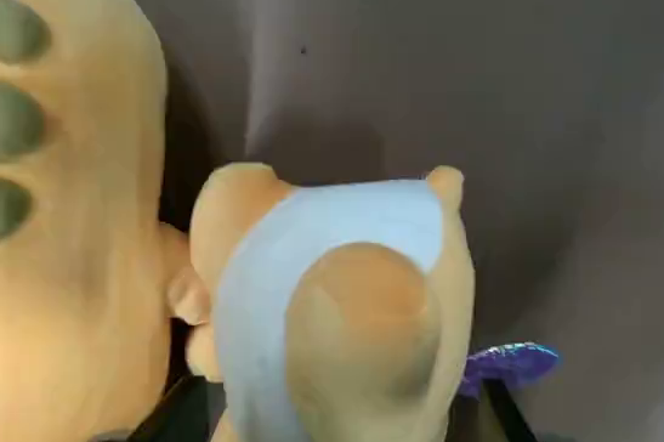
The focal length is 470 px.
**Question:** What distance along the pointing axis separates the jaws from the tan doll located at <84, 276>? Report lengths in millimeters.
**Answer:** The tan doll located at <84, 276> is 21 millimeters ahead.

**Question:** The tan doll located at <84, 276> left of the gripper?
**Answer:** yes

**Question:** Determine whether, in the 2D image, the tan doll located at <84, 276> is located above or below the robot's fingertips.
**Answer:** The tan doll located at <84, 276> appears above the robot's fingertips in the 2D image.

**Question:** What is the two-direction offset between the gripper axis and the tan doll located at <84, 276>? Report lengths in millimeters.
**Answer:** The sideways and vertical offset from the gripper's axis to the tan doll located at <84, 276> is 99 millimeters to the left and 33 millimeters up.

